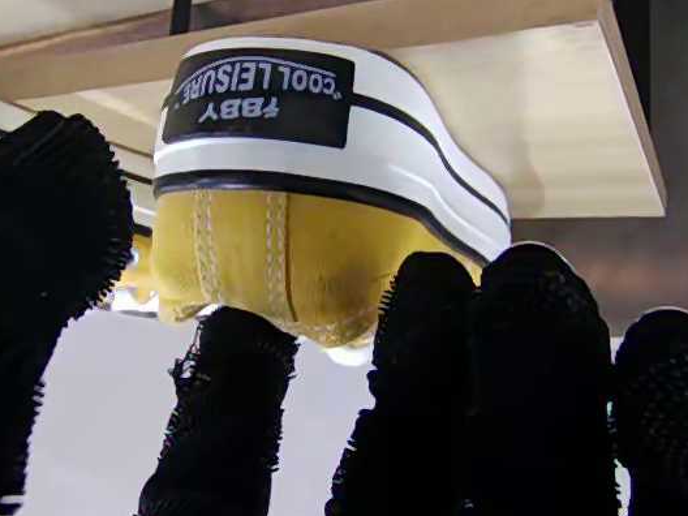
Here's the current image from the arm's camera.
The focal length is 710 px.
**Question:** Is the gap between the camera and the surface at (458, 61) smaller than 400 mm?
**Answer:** Yes

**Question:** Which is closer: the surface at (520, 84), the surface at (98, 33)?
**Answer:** The surface at (520, 84) is in front.

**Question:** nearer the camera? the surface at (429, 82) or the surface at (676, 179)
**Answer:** The nearer one is the surface at (429, 82).

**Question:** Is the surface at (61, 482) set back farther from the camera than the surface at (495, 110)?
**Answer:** Yes

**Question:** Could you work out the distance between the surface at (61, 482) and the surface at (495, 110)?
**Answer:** My estimate is 399 mm.

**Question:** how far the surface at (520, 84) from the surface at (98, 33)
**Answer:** About 455 mm.

